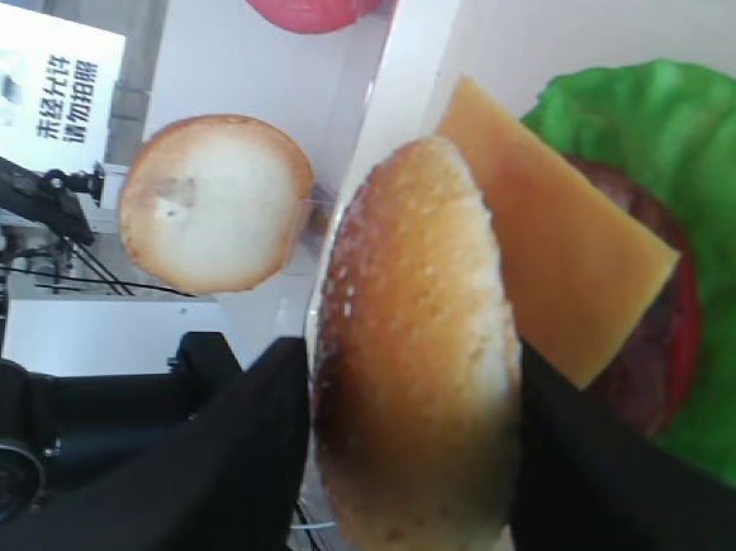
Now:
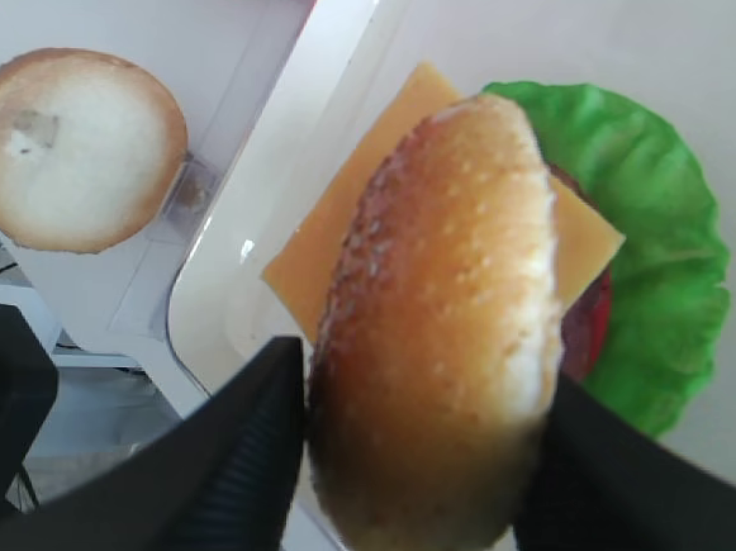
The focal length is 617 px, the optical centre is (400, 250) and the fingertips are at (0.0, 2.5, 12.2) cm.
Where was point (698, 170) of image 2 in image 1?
out of view
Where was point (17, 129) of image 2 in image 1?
[160, 197]
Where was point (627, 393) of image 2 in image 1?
[732, 432]
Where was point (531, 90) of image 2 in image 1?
[599, 77]
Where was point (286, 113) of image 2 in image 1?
[383, 137]
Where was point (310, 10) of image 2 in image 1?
[389, 32]
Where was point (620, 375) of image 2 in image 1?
[721, 411]
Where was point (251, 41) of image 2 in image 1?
[346, 70]
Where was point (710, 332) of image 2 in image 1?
out of view
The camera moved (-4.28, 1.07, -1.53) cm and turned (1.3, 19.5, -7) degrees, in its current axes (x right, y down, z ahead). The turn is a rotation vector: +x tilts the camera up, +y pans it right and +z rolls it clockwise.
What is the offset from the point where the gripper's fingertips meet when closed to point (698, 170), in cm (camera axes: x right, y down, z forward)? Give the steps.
Match in image 1: out of view, so can't triangulate
Depth by eye ≈ 16.7 cm
Right of the camera = (x - centre x) * depth / focal length = (698 - 400) * 16.7 / 617 = 8.1 cm
Down from the camera = (y - centre y) * depth / focal length = (170 - 250) * 16.7 / 617 = -2.2 cm
From the fingertips = (right, down, depth) - fingertips = (8.1, -2.2, 16.7) - (0.0, 2.5, 12.2) = (8.1, -4.7, 4.5) cm
Between the fingers? no
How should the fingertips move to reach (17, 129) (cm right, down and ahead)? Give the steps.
Match in image 1: (160, 197)
Lens distortion: small
Without the rotation = (160, 197) rotated by (-1.3, -19.5, 7) degrees = (-120, 151)
Disparity in x = -120 - 17 = -137 px
Pixels from centre = -120 - 400 = -520 px
Depth = (focal length * move right - pixels from centre * move ahead) / disparity = (617 * (-4.28) - (-520) * (-1.53)) / (-137) = (-2640.76 - 795.6) / (-137) = -3436.36 / (-137) = 25.1 cm
Right of the camera ≈ -15.4 cm
Down from the camera ≈ -4.8 cm
From the fingertips = (right, down, depth) - fingertips = (-15.4, -4.8, 25.1) - (0.0, 2.5, 12.2) = (-15.4, -7.3, 12.9) cm
Between the fingers? no
